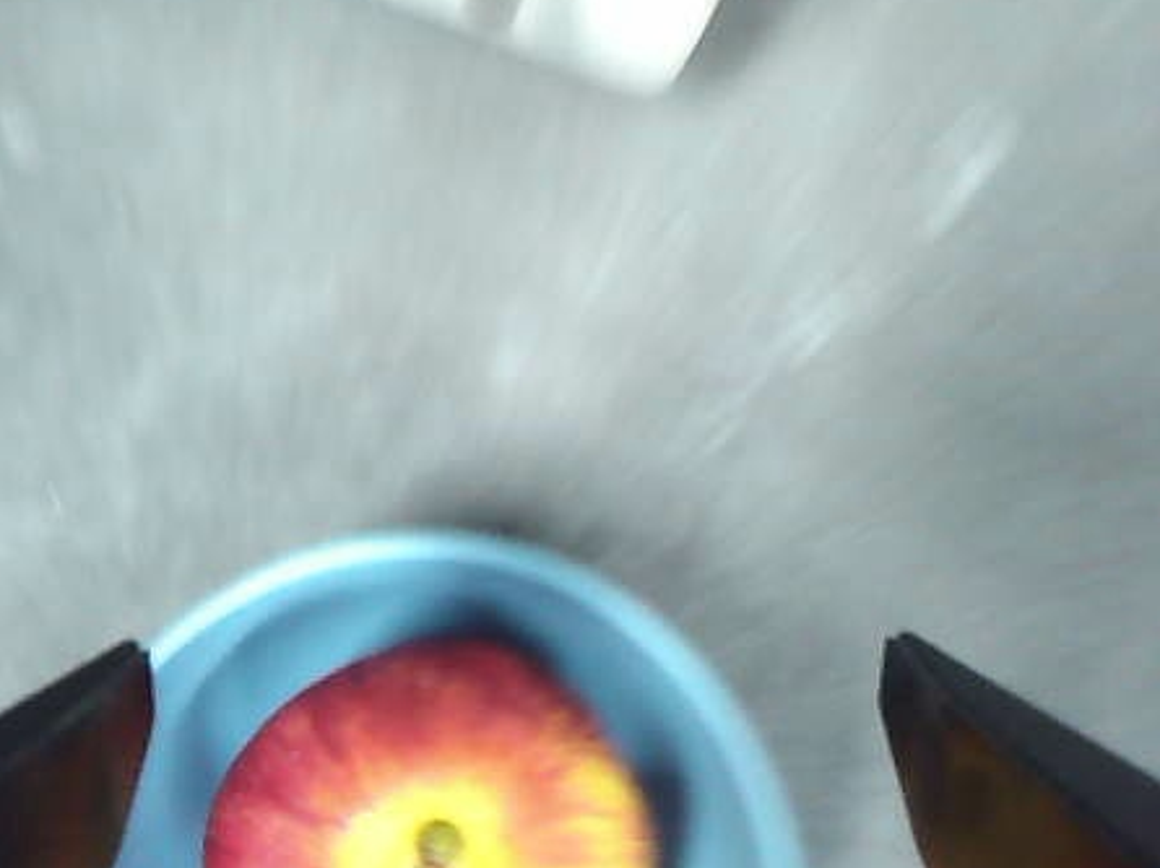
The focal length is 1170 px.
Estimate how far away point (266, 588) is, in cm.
18.5
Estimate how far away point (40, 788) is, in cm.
9.8
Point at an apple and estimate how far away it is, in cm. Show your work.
Position in the image: (430, 851)
Endpoints: (209, 830), (651, 830)
Apparent size = 651 - 209 = 442 px
Real size ≈ 6.6 cm
Depth = focal length · real size / apparent size = 1170 · 6.6 / 442 = 17.5 cm
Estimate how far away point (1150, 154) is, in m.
0.266
